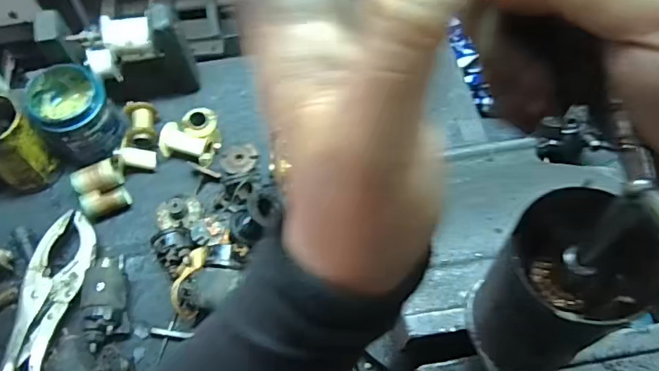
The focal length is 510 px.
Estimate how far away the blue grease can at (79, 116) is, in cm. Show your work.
Edges: (46, 68), (101, 160)
True size ≈ 13.9 cm
Apparent size = √((101 − 46)² + (160 − 68)²) = 107 px
Depth = focal length × true size / apparent size = 510 × 13.9 / 107 = 66.3 cm
